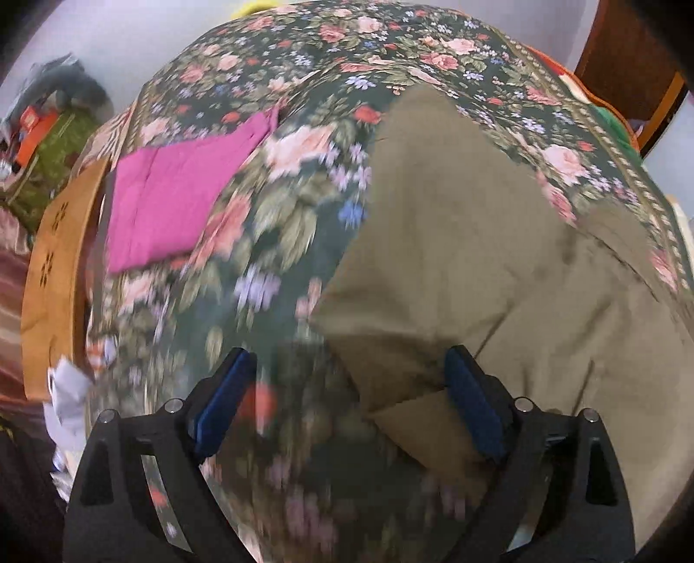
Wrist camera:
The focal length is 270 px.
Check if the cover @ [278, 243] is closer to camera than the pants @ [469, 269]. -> No.
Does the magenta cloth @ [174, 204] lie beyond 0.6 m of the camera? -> No.
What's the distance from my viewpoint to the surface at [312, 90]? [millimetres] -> 198 mm.
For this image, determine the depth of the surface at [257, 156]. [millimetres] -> 173 mm.
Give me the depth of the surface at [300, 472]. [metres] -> 0.089 m.
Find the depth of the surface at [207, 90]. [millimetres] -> 310 mm.
